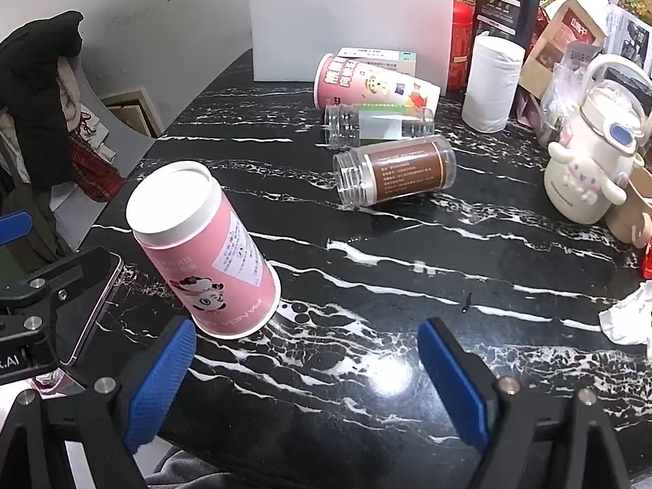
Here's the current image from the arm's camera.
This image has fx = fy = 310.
Q1. If the image were rotated by two quarter turns, would the white paper roll sit on the left or right?
A1. Left

Q2. Suppose the white paper roll stays put and the printed cup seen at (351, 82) gets nudged away from it. Seen from the camera, does the printed cup slide right or left?
A2. Left

